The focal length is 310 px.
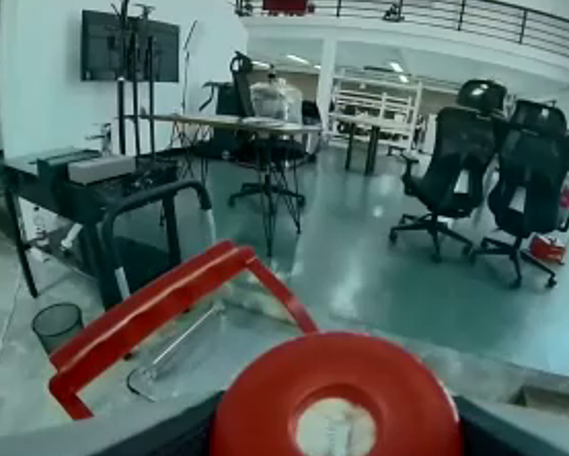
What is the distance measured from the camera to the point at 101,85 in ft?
9.792

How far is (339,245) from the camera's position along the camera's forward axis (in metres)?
2.077

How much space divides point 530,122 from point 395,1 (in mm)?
5847

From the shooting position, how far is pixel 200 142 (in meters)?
4.397

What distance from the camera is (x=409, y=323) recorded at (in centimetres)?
134.9

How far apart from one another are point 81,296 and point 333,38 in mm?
6413

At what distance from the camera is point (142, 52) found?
3074mm

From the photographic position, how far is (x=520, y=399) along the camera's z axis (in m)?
1.018

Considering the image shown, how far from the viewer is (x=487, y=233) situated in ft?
7.445

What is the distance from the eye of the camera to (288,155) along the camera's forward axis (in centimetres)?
250.6

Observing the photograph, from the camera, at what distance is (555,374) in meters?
0.971

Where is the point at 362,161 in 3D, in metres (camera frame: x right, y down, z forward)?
(1.300, -1.144, 5.060)

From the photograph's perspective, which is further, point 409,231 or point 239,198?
point 239,198

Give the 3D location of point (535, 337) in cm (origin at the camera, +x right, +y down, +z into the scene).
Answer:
(125.9, 56.7, 120.5)

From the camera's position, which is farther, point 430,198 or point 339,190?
point 339,190

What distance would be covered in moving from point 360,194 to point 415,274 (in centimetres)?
162.3

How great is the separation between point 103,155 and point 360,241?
5.405 ft

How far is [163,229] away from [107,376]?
3.661 ft

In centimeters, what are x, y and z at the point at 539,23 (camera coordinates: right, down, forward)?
(490.1, -424.9, 427.5)

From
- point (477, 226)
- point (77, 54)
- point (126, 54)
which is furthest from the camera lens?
point (126, 54)

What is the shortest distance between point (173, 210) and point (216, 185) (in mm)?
1601

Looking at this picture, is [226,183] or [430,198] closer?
[430,198]

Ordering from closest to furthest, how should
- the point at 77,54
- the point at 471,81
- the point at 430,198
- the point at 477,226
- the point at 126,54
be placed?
the point at 471,81
the point at 430,198
the point at 477,226
the point at 77,54
the point at 126,54
